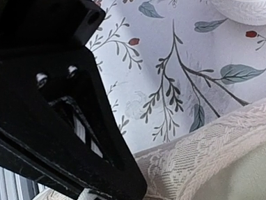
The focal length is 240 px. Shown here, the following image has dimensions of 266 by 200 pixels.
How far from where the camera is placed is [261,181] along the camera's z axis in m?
0.085

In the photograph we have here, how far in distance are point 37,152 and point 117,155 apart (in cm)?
3.4

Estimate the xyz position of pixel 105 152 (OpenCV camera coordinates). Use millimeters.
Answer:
(-12, 23, 100)

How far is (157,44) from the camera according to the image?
191 mm

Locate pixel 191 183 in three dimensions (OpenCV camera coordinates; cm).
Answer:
(2.3, 3.3, 8.8)

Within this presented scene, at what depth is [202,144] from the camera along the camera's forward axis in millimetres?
94

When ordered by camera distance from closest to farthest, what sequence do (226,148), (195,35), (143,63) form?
(226,148) < (195,35) < (143,63)

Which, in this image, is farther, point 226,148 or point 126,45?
point 126,45

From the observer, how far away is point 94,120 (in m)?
0.105

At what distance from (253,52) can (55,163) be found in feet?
0.454

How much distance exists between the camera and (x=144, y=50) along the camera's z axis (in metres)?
0.197

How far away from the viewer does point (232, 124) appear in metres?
0.091

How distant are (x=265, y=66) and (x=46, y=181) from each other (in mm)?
143

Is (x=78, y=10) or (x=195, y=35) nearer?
(x=78, y=10)

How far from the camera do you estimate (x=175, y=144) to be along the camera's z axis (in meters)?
0.107

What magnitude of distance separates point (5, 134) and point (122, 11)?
7.11 inches

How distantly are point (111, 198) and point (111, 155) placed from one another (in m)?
0.019

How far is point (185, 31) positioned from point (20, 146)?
5.75 inches

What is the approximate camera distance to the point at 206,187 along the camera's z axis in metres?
0.086

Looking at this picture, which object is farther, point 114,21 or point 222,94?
point 114,21

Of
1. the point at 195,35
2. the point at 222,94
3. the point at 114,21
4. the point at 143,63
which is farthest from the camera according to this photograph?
the point at 114,21

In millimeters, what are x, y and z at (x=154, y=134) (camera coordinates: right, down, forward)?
(16, 25, 173)

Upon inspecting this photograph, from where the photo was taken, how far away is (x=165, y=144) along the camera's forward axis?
115 mm
